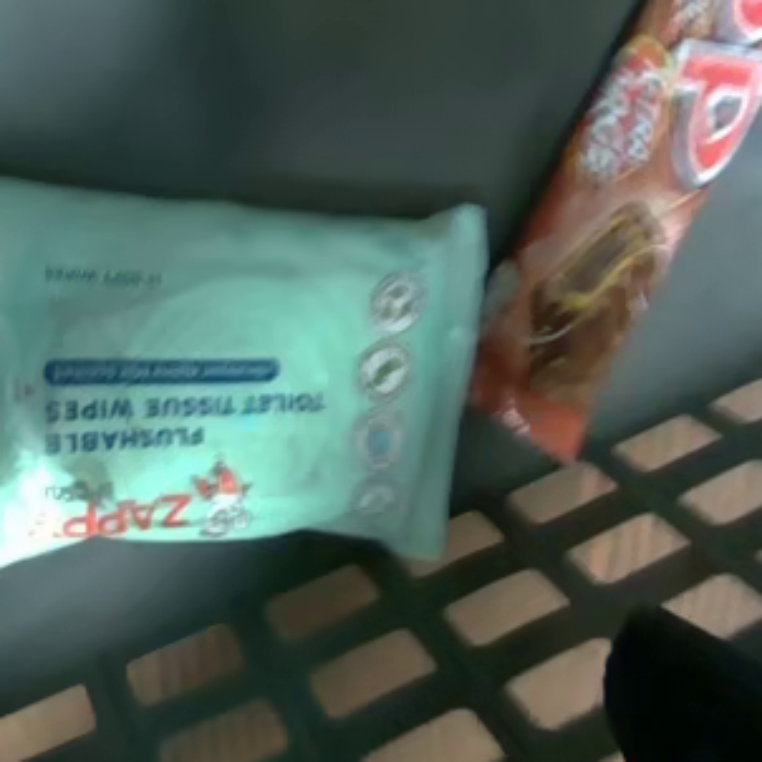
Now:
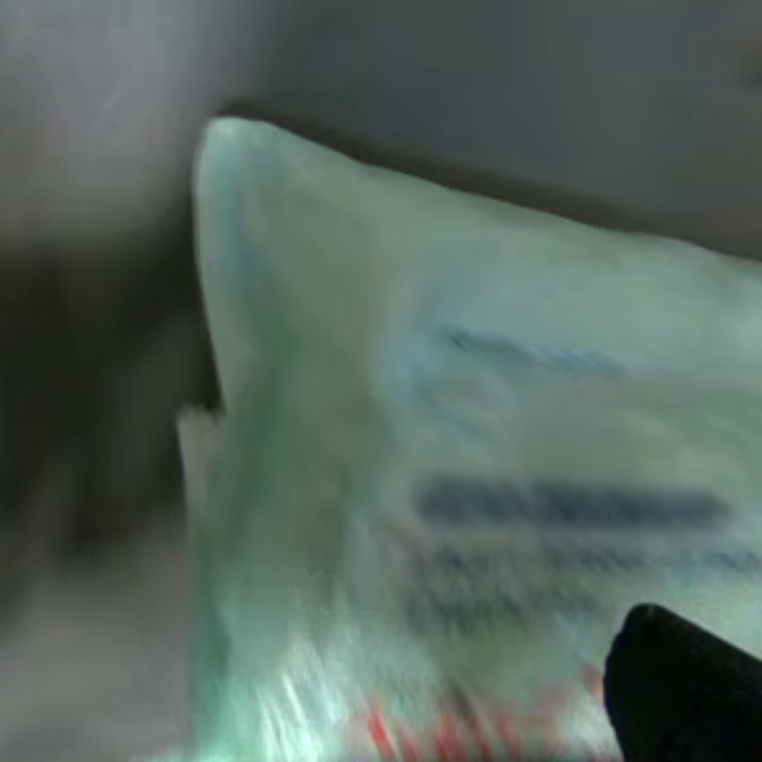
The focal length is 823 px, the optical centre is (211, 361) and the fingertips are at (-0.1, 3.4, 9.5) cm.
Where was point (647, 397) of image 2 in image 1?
[191, 297]
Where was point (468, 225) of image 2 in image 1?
[52, 206]
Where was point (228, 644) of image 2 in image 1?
out of view
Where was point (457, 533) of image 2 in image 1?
[81, 396]
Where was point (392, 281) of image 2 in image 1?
[4, 239]
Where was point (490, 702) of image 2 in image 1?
[122, 498]
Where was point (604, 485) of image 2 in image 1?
[181, 358]
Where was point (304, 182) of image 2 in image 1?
out of view
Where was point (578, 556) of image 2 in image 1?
[171, 404]
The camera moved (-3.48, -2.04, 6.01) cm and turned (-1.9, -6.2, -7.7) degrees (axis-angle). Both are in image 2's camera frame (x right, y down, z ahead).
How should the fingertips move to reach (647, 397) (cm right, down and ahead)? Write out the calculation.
Match in image 1: (191, 297)
Lens distortion: small
Without the rotation = (191, 297) rotated by (1.9, 6.2, 7.7) degrees = (291, 273)
Disparity in x = 291 - 647 = -356 px
Pixels from centre = 291 - 211 = 80 px
Depth = (focal length * move right - pixels from centre * move ahead) / disparity = (823 * (-3.48) - 80 * 6.01) / (-356) = (-2864.04 - 480.8) / (-356) = -3344.84 / (-356) = 9.4 cm
Right of the camera = (x - centre x) * depth / focal length = (647 - 211) * 9.4 / 823 = 5.0 cm
Down from the camera = (y - centre y) * depth / focal length = (397 - 361) * 9.4 / 823 = 0.4 cm
Offset = (right, down, depth) - fingertips = (5.0, 0.4, 9.4) - (-0.1, 3.4, 9.5) = (5.1, -3.0, -0.1) cm
Would closing now pinch that exact spot? no
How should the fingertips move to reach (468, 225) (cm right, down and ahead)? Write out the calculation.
Match in image 1: (52, 206)
Lens distortion: small
Without the rotation = (52, 206) rotated by (1.9, 6.2, 7.7) degrees = (166, 166)
Disparity in x = 166 - 468 = -302 px
Pixels from centre = 166 - 211 = -45 px
Depth = (focal length * move right - pixels from centre * move ahead) / disparity = (823 * (-3.48) - (-45) * 6.01) / (-302) = (-2864.04 - (-270.45)) / (-302) = -2593.59 / (-302) = 8.6 cm
Right of the camera = (x - centre x) * depth / focal length = (468 - 211) * 8.6 / 823 = 2.7 cm
Down from the camera = (y - centre y) * depth / focal length = (225 - 361) * 8.6 / 823 = -1.4 cm
Offset = (right, down, depth) - fingertips = (2.7, -1.4, 8.6) - (-0.1, 3.4, 9.5) = (2.8, -4.8, -0.9) cm
Would closing now pinch that exact spot? no
